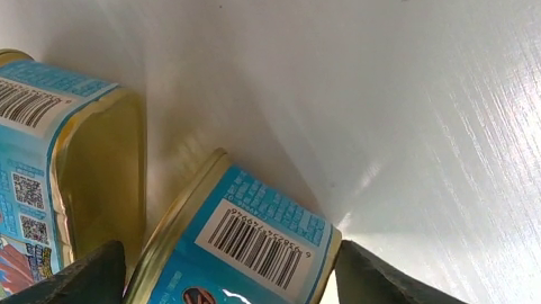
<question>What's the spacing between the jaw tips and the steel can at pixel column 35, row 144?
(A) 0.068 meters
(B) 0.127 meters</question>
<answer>A</answer>
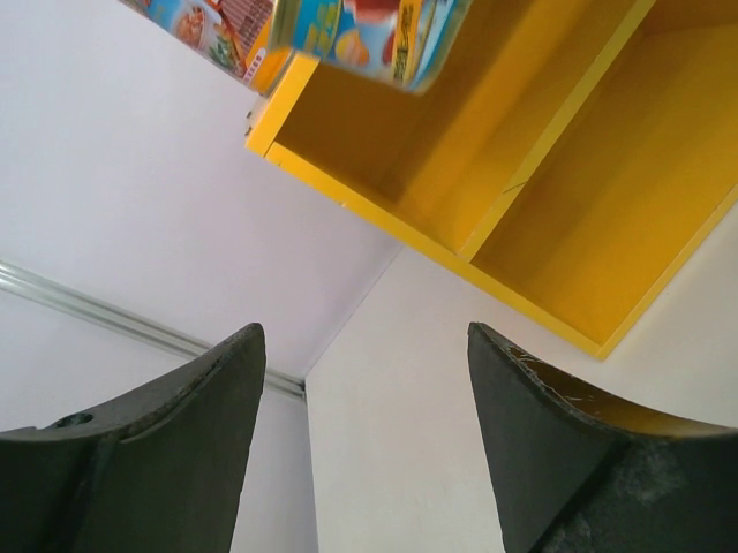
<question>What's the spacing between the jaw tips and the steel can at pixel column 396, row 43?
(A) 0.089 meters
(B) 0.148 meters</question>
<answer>A</answer>
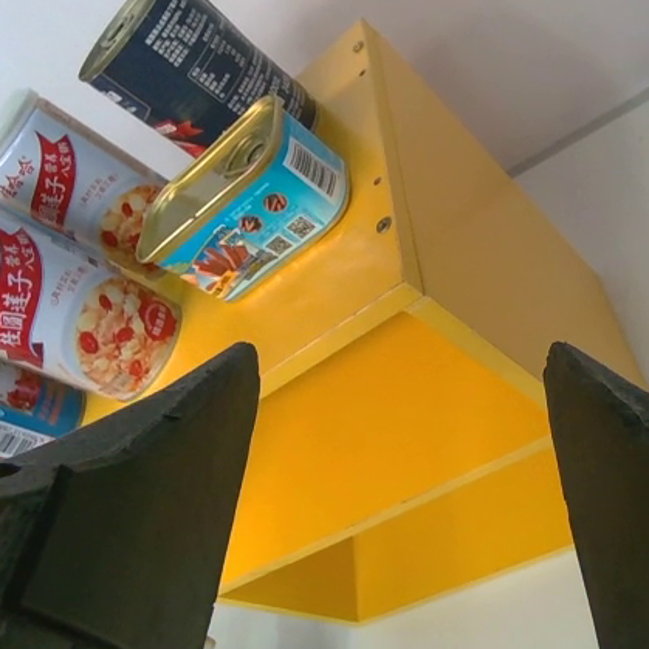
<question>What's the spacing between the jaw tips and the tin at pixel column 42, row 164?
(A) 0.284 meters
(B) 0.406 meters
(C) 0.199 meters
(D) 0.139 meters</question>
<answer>A</answer>
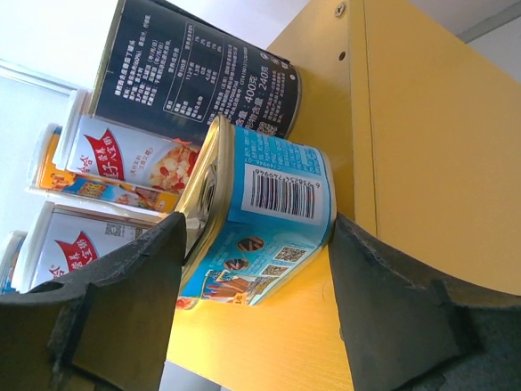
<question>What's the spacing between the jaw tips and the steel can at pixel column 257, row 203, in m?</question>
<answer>0.027 meters.</answer>
